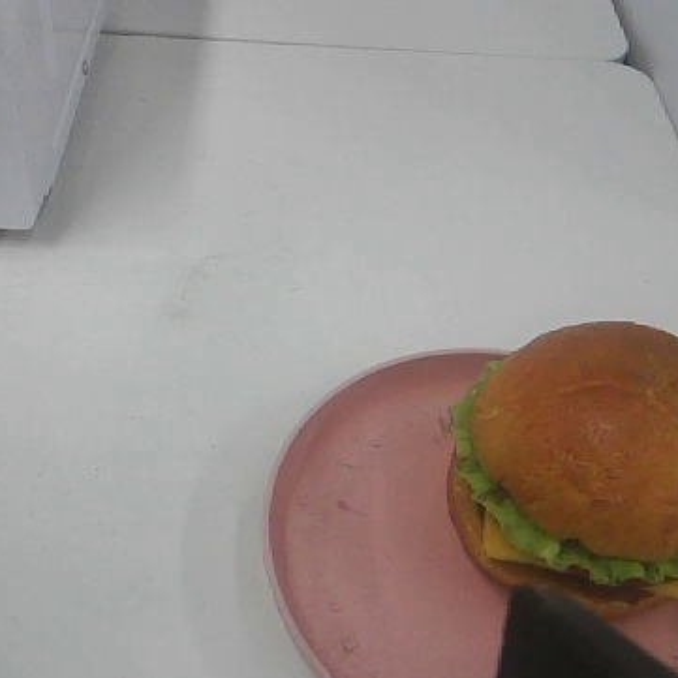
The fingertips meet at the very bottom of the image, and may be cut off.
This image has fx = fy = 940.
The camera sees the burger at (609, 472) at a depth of 330 millimetres.
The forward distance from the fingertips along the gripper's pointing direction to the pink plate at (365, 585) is 236 millimetres.
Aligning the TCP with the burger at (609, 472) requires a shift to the right.
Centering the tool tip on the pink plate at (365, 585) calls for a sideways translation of 60 millimetres right.
